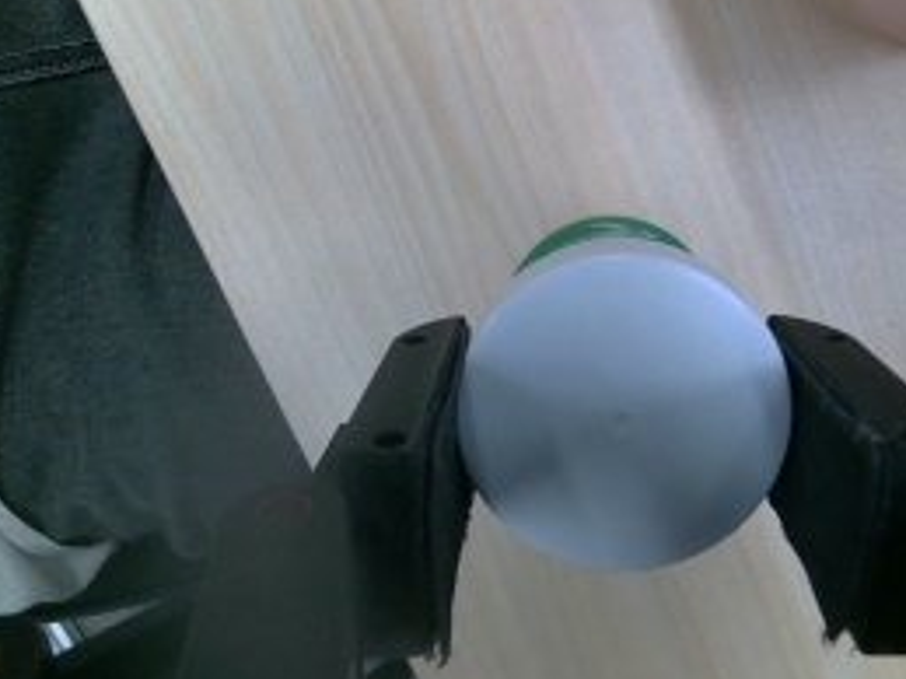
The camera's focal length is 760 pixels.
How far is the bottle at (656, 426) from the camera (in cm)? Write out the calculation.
Actual size ≈ 3.9 cm
Edge pixels: (488, 315), (765, 499)
Size in the image = √((765 − 488)² + (499 − 315)²) = 333 px
Depth = focal length × actual size ÷ size in the image = 760 × 3.9 ÷ 333 = 8.9 cm
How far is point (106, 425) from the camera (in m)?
0.271
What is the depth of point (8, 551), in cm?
29.5
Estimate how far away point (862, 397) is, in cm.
8.0
